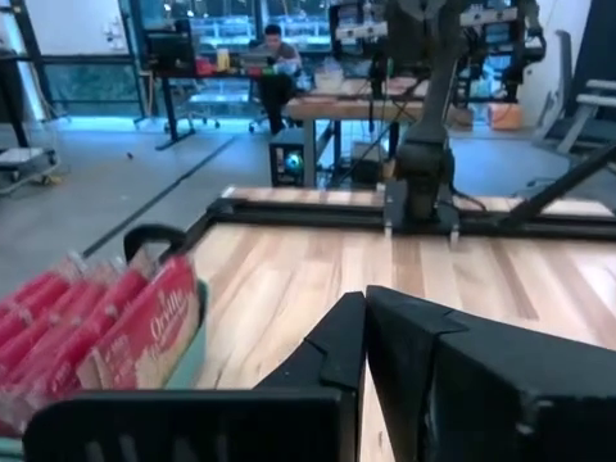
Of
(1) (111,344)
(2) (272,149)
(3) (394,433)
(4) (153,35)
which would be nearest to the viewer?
(3) (394,433)

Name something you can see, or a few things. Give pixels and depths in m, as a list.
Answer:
- bags (50, 340): 0.313 m
- table (352, 109): 1.952 m

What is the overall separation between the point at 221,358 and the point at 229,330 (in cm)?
4.6

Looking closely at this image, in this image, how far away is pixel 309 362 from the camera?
0.067m

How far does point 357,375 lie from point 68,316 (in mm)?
345

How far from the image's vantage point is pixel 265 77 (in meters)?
3.406

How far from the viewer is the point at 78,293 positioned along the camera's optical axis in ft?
1.217

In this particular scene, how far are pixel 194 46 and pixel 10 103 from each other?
1.572 m

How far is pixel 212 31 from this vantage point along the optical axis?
3.753 metres

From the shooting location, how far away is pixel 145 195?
3.119m

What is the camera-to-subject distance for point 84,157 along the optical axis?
13.699ft

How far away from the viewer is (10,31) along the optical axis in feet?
11.607

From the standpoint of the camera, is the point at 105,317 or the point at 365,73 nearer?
the point at 105,317

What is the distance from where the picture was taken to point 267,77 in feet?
11.144

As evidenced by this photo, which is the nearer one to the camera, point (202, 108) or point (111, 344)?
point (111, 344)

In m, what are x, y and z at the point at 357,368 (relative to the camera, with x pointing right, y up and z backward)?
(0.008, -0.022, -0.066)

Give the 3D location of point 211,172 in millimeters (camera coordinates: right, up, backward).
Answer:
(-821, 496, -3569)

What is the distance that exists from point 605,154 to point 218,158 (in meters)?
3.684
